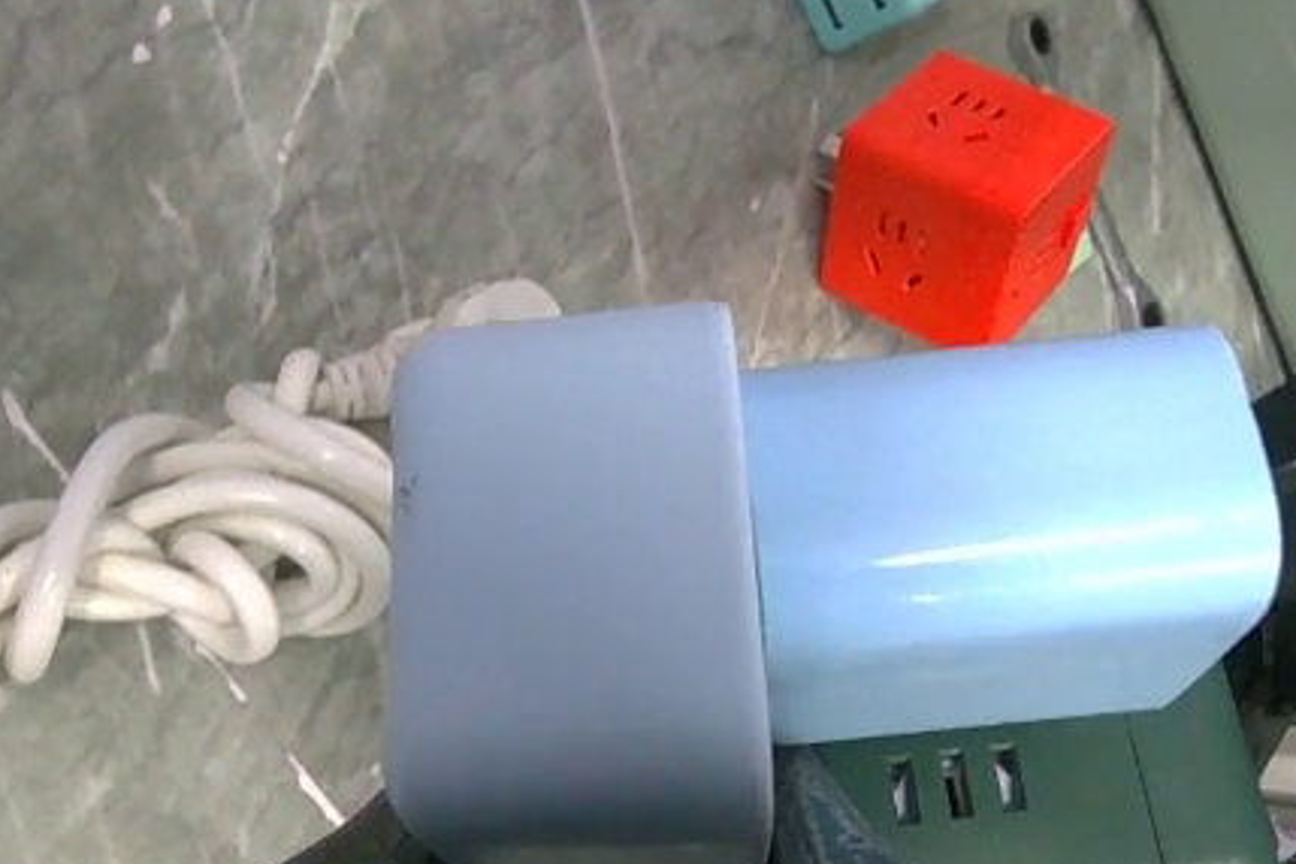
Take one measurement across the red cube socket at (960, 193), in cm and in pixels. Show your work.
Actual size: about 7.8 cm
Endpoints: (905, 327), (1009, 76)
Size in pixels = sqrt((1009 - 905)^2 + (327 - 76)^2) = 272 px
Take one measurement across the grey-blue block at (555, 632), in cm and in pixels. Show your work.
Actual size: about 2.8 cm
Endpoints: (391, 644), (758, 619)
Size in pixels = sqrt((758 - 391)^2 + (644 - 619)^2) = 368 px
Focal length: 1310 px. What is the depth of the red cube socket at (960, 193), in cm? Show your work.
Depth = focal length * actual size / size in pixels = 1310 * 7.8 / 272 = 37.6 cm
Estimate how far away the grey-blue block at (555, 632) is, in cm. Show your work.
Depth = focal length * actual size / size in pixels = 1310 * 2.8 / 368 = 10.0 cm
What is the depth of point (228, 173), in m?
0.294
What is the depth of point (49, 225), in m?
0.270
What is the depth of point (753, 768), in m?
0.098
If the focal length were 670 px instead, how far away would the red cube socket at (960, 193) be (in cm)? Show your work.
Depth = focal length * actual size / size in pixels = 670 * 7.8 / 272 = 19.2 cm
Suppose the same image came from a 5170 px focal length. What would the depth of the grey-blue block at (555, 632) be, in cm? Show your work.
Depth = focal length * actual size / size in pixels = 5170 * 2.8 / 368 = 39.3 cm
